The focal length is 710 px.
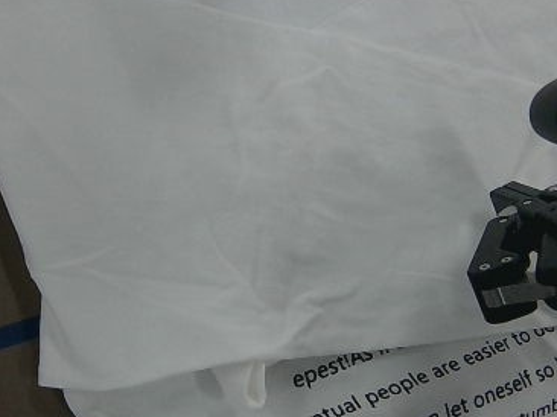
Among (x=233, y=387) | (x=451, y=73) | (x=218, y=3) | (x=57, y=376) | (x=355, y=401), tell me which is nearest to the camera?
(x=57, y=376)

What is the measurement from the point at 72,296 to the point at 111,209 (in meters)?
0.048

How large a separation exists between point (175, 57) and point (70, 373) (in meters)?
0.176

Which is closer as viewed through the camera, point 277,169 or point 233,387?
point 233,387

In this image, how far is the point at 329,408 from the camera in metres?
0.370

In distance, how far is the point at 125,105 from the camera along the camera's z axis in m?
0.369

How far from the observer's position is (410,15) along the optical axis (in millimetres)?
444

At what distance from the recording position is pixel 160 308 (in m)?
0.346

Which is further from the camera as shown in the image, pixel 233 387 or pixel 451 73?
pixel 451 73

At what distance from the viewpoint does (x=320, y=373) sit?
14.80 inches

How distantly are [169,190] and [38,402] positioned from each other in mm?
121

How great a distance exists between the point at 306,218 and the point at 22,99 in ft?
0.528

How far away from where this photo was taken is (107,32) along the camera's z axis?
1.233 ft

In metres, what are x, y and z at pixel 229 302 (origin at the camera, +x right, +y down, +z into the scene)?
(-0.025, 0.047, 0.357)

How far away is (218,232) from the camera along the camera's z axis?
36.8 cm

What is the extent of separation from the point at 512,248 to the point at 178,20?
0.699ft

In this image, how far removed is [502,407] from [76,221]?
0.254 metres

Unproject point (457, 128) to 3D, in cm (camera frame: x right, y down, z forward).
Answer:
(10.8, -4.8, 43.5)

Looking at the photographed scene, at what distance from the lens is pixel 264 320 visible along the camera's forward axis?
36.0 centimetres

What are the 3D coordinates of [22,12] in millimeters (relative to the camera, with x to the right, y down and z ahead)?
(-134, -102, 364)

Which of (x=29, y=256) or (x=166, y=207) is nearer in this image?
(x=29, y=256)

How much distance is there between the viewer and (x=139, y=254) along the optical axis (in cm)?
35.1

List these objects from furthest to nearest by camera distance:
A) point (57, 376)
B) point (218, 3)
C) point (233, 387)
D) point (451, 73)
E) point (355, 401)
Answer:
point (451, 73) > point (218, 3) > point (355, 401) > point (233, 387) > point (57, 376)
